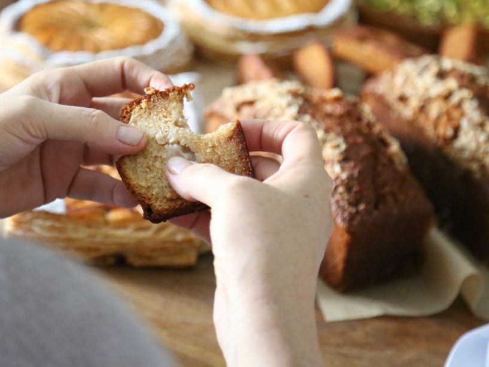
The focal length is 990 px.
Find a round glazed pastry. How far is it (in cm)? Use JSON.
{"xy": [81, 33], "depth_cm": 88.9}
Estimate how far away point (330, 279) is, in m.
0.671
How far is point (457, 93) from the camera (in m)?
0.729
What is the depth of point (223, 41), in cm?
91.7
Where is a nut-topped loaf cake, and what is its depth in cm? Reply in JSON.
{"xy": [357, 176], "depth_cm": 66.2}
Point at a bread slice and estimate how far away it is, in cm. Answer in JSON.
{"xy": [175, 144], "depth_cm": 57.5}
